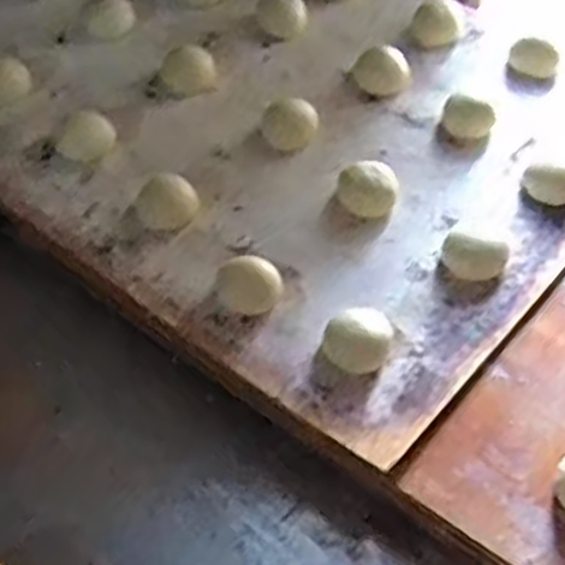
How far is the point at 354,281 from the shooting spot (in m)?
0.62

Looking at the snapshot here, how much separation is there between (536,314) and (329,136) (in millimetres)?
213

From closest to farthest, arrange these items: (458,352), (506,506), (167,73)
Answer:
(506,506), (458,352), (167,73)

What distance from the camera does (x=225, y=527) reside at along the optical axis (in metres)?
0.54

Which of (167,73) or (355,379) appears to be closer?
(355,379)

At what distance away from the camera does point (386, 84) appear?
74.6cm

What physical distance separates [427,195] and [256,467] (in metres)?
0.24

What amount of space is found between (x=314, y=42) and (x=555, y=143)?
22.3 centimetres

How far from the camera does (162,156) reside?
0.69 meters

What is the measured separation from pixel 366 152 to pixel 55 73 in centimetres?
26.7

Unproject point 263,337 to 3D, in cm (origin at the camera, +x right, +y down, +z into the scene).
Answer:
(-1.3, 3.6, 59.3)

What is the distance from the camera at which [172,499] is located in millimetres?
549

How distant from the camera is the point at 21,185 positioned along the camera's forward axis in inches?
26.54

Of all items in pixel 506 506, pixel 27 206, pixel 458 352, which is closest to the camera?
pixel 506 506

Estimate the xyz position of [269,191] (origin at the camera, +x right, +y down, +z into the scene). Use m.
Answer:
(-0.010, -0.067, 0.672)

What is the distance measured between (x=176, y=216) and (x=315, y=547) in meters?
0.26

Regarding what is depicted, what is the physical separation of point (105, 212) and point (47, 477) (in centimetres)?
20.2

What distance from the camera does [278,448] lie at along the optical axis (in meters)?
0.58

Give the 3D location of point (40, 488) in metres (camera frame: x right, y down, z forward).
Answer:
(-0.154, 0.131, 0.557)

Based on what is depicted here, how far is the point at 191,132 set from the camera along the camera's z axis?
27.98 inches

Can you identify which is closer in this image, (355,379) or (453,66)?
(355,379)

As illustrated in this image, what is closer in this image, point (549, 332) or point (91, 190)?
point (549, 332)

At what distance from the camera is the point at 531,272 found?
2.057ft
